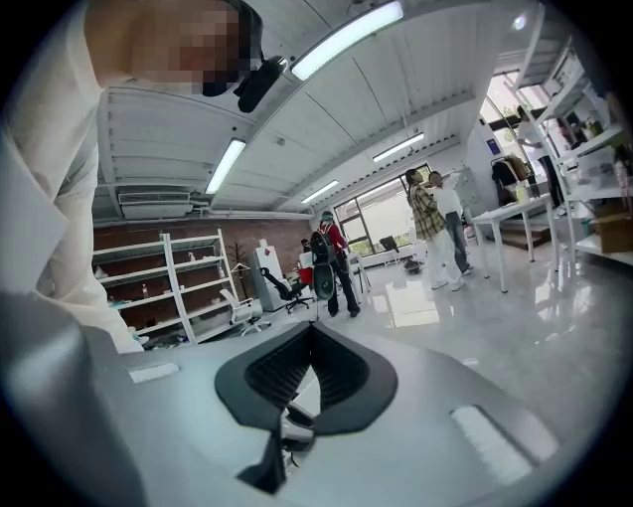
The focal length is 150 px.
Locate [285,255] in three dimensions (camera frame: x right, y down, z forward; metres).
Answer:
(-0.971, 0.079, 4.706)

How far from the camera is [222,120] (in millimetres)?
1330

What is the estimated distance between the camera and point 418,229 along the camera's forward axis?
69.69 inches

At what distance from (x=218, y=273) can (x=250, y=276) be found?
0.816 meters

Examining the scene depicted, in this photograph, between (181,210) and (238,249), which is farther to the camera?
(238,249)

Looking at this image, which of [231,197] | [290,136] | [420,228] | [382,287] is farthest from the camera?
[231,197]

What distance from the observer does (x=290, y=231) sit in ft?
16.866

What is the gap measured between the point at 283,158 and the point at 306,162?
0.553 meters

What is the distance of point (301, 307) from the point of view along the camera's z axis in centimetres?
307.1

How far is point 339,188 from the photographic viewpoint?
4.741m

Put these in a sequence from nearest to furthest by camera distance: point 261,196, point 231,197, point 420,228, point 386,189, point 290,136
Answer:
1. point 420,228
2. point 290,136
3. point 231,197
4. point 261,196
5. point 386,189

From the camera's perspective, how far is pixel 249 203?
388.6cm

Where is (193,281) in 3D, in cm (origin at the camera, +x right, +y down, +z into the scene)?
(-248.6, 58.6, 253.7)

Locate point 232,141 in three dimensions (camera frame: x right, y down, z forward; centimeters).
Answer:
(-100.7, -133.3, 141.2)

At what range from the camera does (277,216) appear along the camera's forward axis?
4442mm

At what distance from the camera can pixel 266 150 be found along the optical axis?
2.205 metres

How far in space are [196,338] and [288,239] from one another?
12.310 ft

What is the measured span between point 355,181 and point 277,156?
288.0cm

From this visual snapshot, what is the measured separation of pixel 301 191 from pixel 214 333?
12.126 feet

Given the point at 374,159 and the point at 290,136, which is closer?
the point at 290,136

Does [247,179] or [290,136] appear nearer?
[290,136]

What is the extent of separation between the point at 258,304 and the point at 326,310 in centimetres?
182.1

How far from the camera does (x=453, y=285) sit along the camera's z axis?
1.532 m
